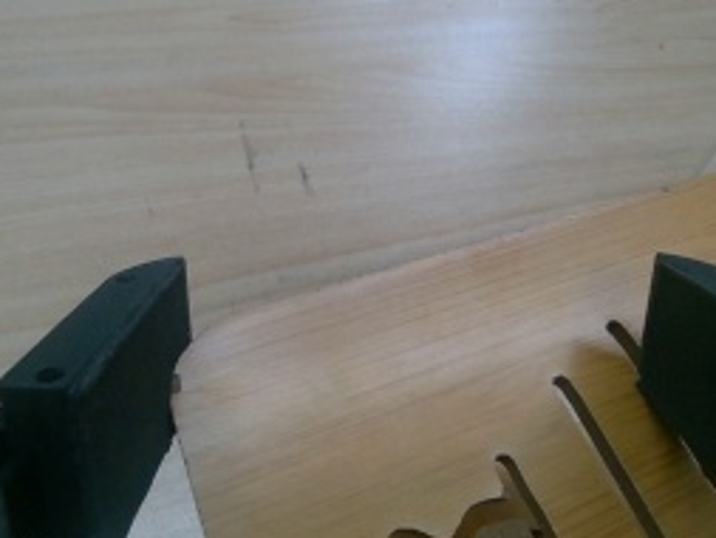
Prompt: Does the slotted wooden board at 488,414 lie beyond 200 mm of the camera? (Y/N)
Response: N.

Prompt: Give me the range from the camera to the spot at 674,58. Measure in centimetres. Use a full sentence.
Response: The spot at 674,58 sits 34.8 cm from the camera.

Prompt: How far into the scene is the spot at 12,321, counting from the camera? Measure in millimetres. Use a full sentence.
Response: The spot at 12,321 lies at roughly 204 mm from the camera.

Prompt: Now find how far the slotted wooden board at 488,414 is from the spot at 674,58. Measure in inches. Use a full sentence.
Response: The distance of the spot at 674,58 from the slotted wooden board at 488,414 is about 13.3 in.

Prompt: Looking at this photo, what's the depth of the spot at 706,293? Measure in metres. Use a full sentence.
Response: From the viewpoint of this photo, the spot at 706,293 is 0.077 m away.

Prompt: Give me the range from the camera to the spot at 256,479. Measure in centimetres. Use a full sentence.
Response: Seen from the camera, the spot at 256,479 lies at a depth of 8.2 cm.

